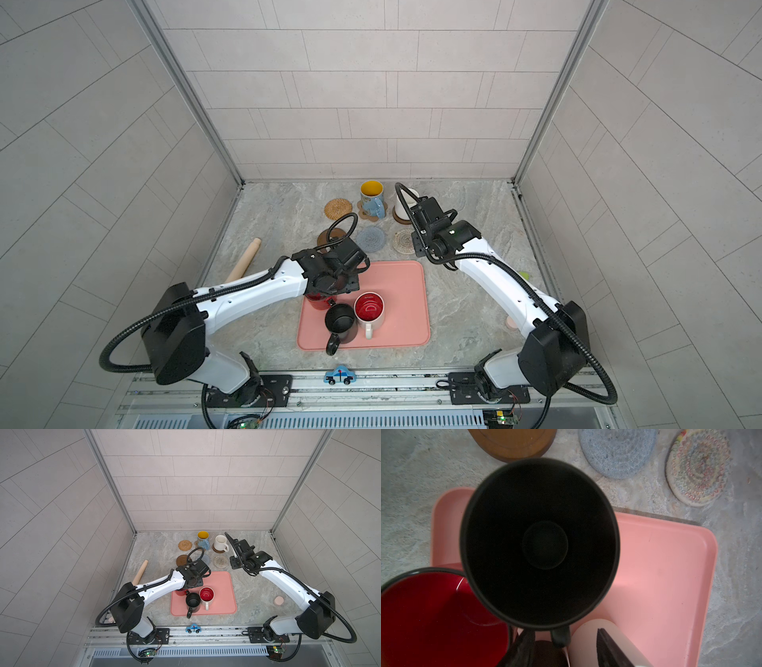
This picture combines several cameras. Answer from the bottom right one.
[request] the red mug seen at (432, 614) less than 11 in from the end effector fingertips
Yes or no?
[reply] Yes
